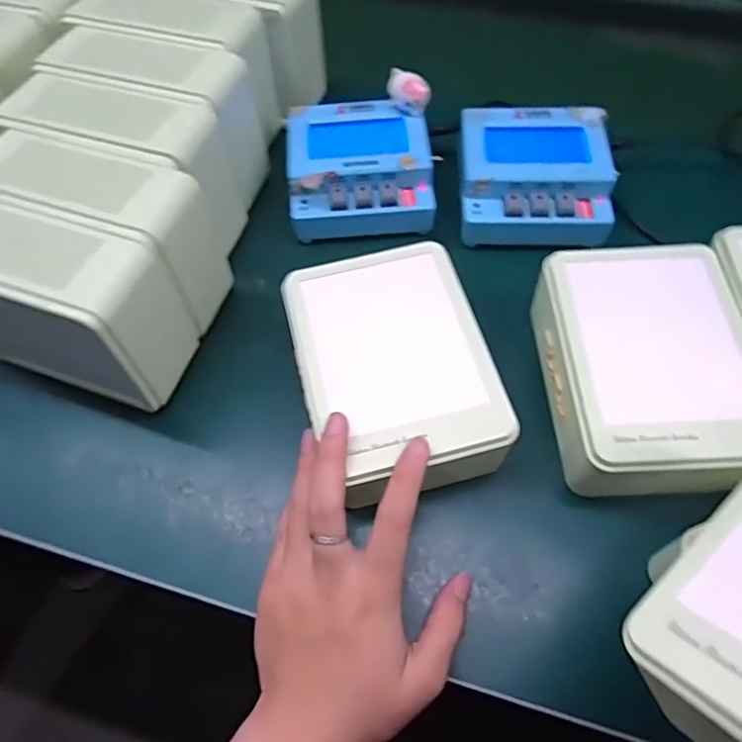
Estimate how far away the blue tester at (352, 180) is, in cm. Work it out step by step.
Endpoints: (286, 170), (432, 170)
True size ≈ 10.9 cm
Size in pixels = 432 - 286 = 146 px
Focal length ≈ 580 px
Depth = focal length · true size / size in pixels = 580 · 10.9 / 146 = 43.3 cm
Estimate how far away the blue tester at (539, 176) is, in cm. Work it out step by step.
Endpoints: (460, 176), (617, 176)
True size ≈ 11.5 cm
Size in pixels = 617 - 460 = 157 px
Depth = focal length · true size / size in pixels = 580 · 11.5 / 157 = 42.5 cm
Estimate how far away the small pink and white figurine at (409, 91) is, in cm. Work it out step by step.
Endpoints: (409, 71), (409, 113)
True size ≈ 3.1 cm
Size in pixels = 113 - 71 = 42 px
Depth = focal length · true size / size in pixels = 580 · 3.1 / 42 = 42.8 cm
